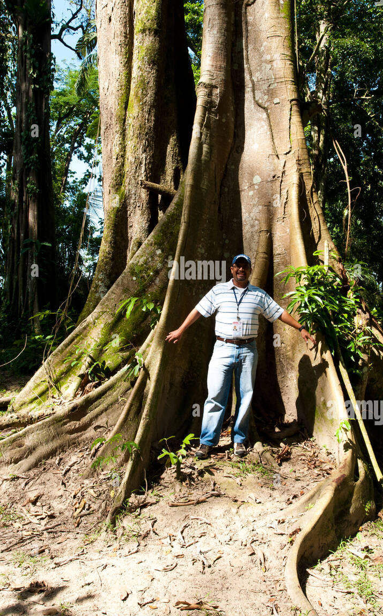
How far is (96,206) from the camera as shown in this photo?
21.2ft

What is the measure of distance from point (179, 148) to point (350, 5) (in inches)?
429

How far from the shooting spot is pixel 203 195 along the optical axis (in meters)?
5.03

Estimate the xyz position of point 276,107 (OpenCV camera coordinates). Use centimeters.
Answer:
(90, -212, 522)

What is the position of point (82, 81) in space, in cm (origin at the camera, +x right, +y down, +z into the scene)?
(-368, -766, 1671)

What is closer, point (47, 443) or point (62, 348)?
point (47, 443)

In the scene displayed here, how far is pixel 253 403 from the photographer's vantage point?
16.9 feet

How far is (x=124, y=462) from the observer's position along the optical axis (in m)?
4.18

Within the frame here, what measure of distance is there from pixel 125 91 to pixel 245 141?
72.1 inches

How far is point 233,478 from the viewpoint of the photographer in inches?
161

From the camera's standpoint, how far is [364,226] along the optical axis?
1533 cm

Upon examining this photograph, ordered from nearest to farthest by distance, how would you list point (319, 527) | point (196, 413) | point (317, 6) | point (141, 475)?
point (319, 527) → point (141, 475) → point (196, 413) → point (317, 6)

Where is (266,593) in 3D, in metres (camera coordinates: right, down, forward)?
(0.44, 1.67, 2.95)

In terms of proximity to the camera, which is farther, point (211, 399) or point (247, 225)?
point (247, 225)

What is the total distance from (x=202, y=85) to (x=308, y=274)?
2300 mm

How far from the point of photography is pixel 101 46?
20.8 feet

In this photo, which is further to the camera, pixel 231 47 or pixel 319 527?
pixel 231 47

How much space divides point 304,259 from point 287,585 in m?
2.90

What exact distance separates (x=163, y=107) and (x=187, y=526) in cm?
472

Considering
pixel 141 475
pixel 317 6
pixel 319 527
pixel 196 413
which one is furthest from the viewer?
pixel 317 6

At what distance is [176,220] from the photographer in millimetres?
5259

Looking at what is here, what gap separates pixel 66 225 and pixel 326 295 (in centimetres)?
1093

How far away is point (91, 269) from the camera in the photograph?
9.83m
